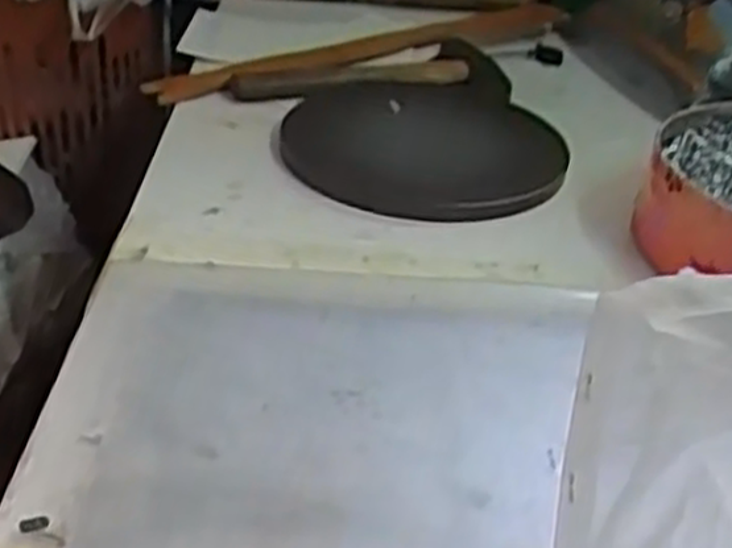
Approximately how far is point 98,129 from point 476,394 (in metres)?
0.55

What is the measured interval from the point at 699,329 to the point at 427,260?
0.913ft

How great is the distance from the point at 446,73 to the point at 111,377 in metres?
0.39

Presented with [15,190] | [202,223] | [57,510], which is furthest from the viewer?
[15,190]

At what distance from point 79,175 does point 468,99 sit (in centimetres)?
40.9

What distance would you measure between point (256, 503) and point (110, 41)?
54.7 centimetres

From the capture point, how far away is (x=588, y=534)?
13.43 inches

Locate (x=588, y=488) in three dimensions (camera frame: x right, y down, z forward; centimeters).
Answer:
(7.4, 7.1, 33.8)

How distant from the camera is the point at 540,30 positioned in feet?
2.75

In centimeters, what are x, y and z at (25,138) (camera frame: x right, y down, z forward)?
(-29.7, -11.8, 88.5)

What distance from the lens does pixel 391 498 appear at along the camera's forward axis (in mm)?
407

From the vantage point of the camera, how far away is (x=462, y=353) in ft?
1.62

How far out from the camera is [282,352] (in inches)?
18.83

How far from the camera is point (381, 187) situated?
58.6 centimetres

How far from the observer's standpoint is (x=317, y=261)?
54.8 cm

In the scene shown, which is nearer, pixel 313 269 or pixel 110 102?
pixel 313 269

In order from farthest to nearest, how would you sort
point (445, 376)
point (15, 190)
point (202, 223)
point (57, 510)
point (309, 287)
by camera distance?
point (15, 190) > point (202, 223) > point (309, 287) > point (445, 376) > point (57, 510)

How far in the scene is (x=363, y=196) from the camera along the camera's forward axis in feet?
1.95

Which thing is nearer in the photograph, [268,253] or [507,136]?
[268,253]

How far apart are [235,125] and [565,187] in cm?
22.0

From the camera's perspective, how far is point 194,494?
0.41m

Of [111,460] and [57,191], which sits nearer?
[111,460]

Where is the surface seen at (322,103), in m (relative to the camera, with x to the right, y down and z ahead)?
(-0.029, -0.114, 0.680)
